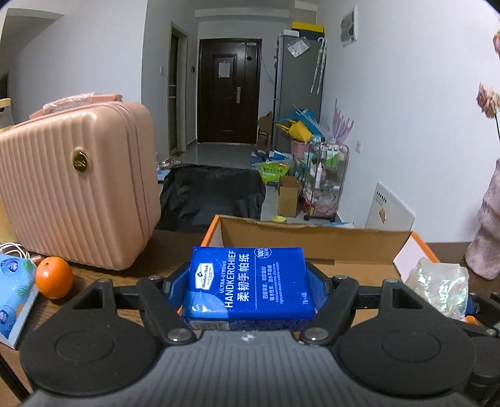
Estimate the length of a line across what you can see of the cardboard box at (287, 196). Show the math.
Actual size ≈ 16.7 cm
Edges: (278, 196), (298, 196)
Apparent size = 298 − 278 = 20 px
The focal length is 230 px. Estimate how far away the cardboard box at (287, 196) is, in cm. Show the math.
Distance from the camera = focal length × actual size / apparent size = 230 × 16.7 / 20 = 192.1 cm
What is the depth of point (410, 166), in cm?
90.9
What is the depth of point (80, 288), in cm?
26.2
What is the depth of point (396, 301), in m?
0.083
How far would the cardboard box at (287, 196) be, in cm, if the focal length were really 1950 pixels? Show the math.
Distance from the camera = focal length × actual size / apparent size = 1950 × 16.7 / 20 = 1628.2 cm
